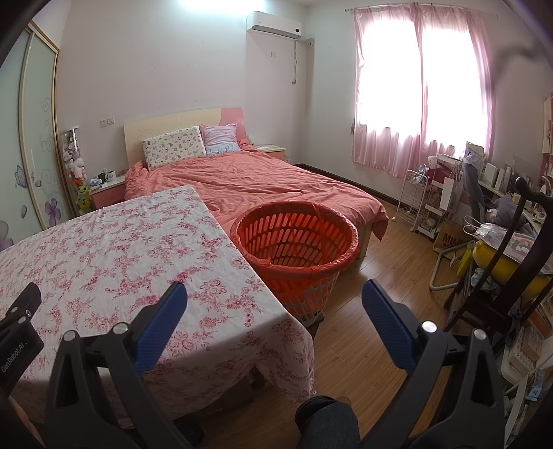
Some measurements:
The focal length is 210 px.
camera depth of the spot at [155, 273]: 0.32 m
point-to-point distance the spot at [335, 156]–the spot at [238, 88]: 1.68 m
greater camera distance (the spot at [238, 88], the spot at [414, 243]): The spot at [238, 88]
distance from the spot at [430, 221] to the spot at [414, 243]: 0.35 m
the spot at [335, 156] distance from viewpoint: 2.92 m
